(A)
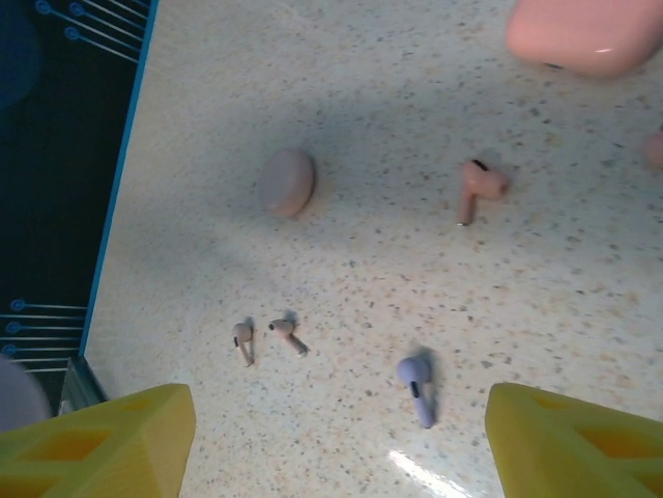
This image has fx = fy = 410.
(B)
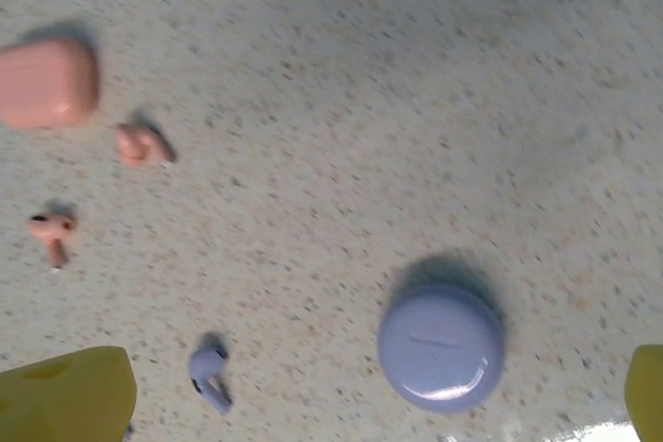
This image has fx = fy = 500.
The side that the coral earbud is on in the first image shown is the right.
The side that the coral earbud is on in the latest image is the left.
